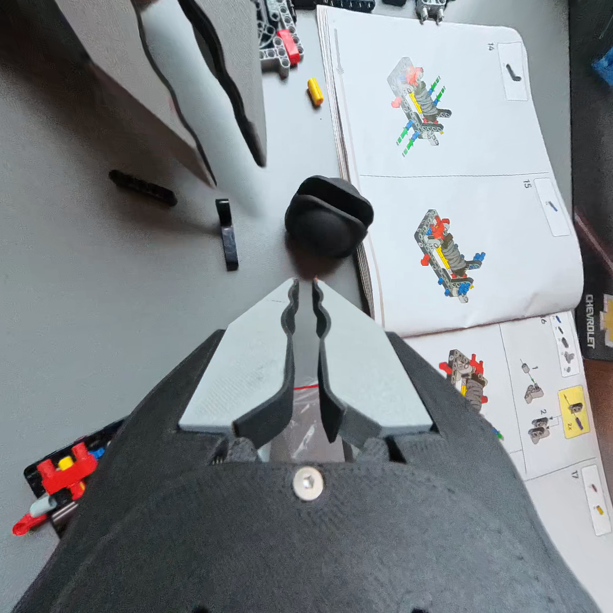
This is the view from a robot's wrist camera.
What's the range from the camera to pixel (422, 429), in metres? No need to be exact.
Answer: approx. 0.06 metres
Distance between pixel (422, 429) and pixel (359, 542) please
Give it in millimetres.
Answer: approx. 30 millimetres
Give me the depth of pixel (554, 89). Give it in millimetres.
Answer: approx. 246 millimetres
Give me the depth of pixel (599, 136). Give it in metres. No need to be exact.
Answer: approx. 0.23 metres
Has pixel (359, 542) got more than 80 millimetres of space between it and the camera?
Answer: no
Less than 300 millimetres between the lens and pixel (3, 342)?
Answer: yes
